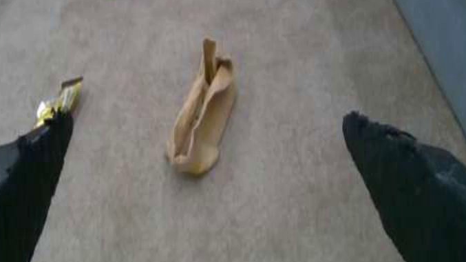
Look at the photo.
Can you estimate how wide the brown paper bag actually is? Approx. 7.0 cm.
